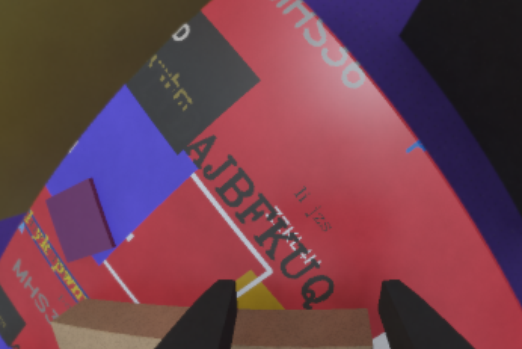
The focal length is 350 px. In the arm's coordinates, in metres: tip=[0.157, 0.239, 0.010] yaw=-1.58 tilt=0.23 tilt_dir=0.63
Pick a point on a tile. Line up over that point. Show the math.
Tile: pixel (80, 221)
Spot straight below the gripper: (318, 245)
Error right in the image: about -0.174 m
Error up in the image: about 0.008 m
Image right, in the arm's axes = (cos(yaw), sin(yaw)) = (cos(-1.58), sin(-1.58)) = (-0.009, -1.000)
Image up, in the arm's axes = (-sin(yaw), cos(yaw)) = (1.000, -0.009)
Move = error right * image right + error up * image up = -0.174 * (-0.009, -1.000) + 0.008 * (1.000, -0.009) = (0.010, 0.174) m
Target = tip + move = (0.157, 0.239) + (0.010, 0.174) = (0.167, 0.413) m
Length of the move = sqrt(0.010^2 + 0.174^2) = 0.174 m
Lined up before the move (within 0.02 m)? 0.174 >= 0.02, so no
